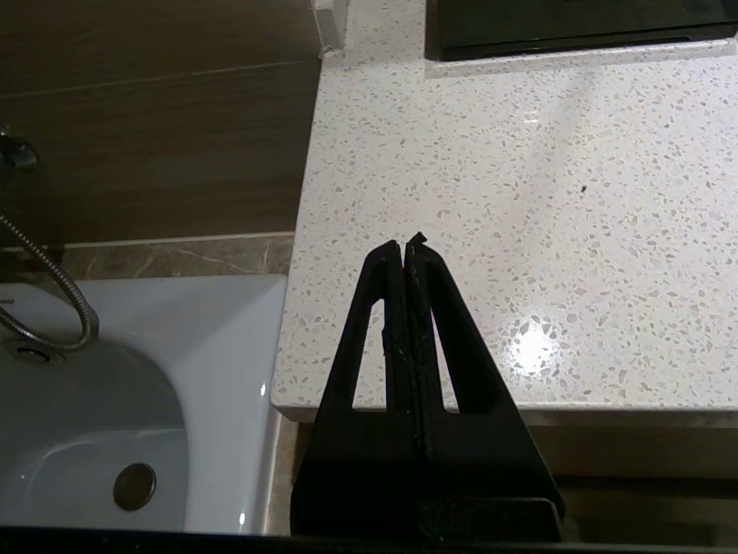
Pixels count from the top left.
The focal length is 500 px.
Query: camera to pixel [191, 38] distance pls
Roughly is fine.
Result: It's 17 in away.
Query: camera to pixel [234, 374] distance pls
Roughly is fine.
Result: It's 21 in away.
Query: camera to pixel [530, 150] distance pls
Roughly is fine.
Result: It's 14 in away.
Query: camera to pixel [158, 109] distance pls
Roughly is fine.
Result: It's 19 in away.
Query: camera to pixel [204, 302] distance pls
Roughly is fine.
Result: It's 23 in away.
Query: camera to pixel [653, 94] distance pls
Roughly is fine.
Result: It's 14 in away.
